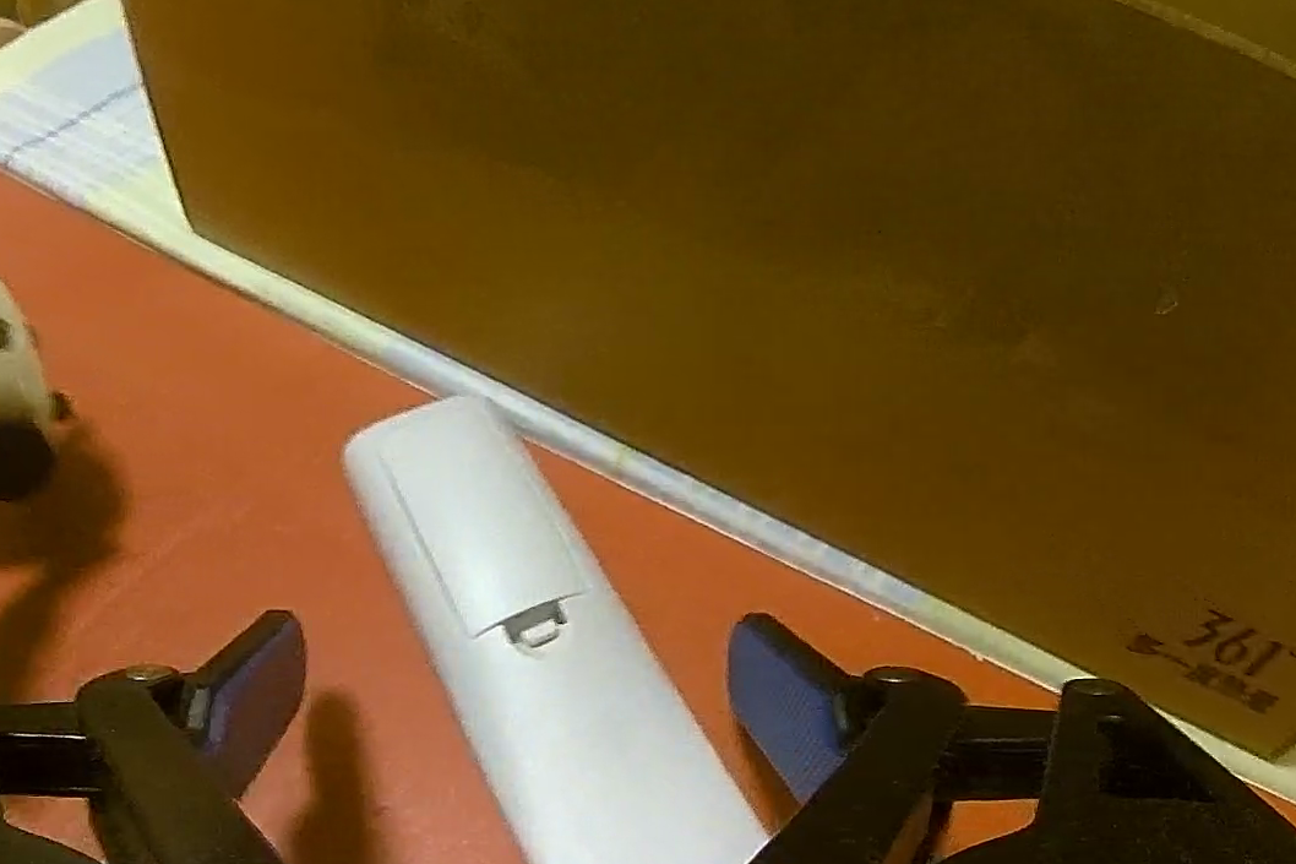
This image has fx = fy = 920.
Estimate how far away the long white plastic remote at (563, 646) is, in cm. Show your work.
Physical span ~ 3.6 cm
Endpoints: (456, 714), (625, 607)
Apparent span = sqrt((625 - 456)**2 + (714 - 607)**2) = 200 px
Distance = focal length * physical span / apparent span = 920 * 3.6 / 200 = 16.6 cm
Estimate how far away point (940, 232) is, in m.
0.122
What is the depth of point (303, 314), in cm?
24.9
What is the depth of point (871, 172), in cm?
12.3
